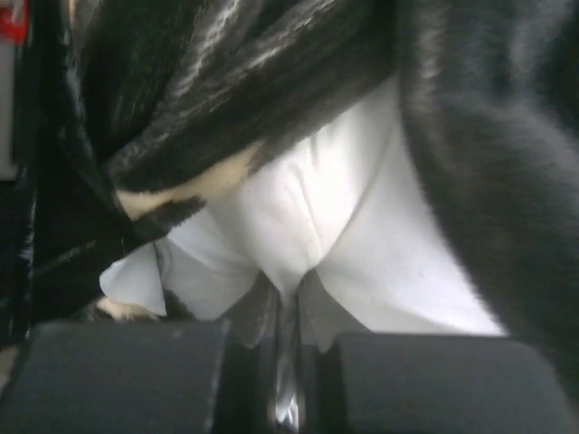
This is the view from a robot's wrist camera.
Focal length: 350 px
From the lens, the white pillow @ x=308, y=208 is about 118 millimetres away.
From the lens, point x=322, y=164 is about 115 millimetres away.
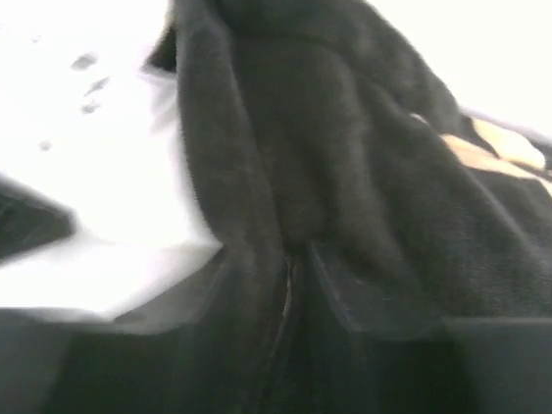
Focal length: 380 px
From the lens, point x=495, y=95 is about 269 millimetres away.
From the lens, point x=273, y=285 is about 127 millimetres away.
